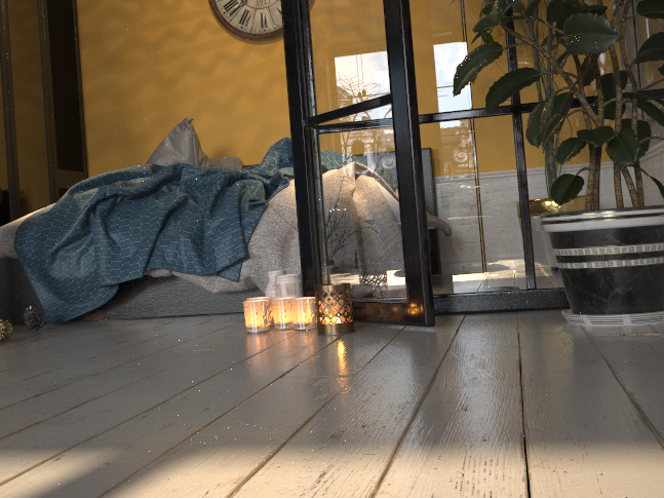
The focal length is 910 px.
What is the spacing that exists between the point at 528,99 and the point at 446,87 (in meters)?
0.25

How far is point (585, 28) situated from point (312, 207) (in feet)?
3.62

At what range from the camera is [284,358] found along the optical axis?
2.15m

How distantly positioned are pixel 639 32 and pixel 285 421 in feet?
6.50

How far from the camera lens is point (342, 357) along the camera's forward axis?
2.09m

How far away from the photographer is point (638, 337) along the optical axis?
2.14 metres

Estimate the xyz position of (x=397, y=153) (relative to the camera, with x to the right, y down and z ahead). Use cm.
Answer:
(18, -27, 258)

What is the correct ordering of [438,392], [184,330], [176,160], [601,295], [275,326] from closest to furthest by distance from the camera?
[438,392] < [601,295] < [275,326] < [184,330] < [176,160]

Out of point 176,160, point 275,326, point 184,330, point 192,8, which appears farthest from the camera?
point 192,8

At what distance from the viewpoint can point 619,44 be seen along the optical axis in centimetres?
284

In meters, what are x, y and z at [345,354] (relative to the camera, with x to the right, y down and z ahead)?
(0.03, 0.25, 2.14)

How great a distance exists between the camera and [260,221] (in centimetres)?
348

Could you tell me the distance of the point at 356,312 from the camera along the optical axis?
2.81 meters

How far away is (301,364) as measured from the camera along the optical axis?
2.03 meters

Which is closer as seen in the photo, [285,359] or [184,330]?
[285,359]

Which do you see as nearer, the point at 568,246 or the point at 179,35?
the point at 568,246

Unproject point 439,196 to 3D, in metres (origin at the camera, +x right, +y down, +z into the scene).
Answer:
(0.35, -0.17, 2.96)

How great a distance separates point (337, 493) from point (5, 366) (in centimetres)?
162

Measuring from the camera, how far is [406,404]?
4.85 ft

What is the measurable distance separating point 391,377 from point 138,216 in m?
2.12

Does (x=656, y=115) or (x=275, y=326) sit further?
(x=275, y=326)

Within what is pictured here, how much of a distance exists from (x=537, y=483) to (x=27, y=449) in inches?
29.0

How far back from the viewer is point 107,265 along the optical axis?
140 inches
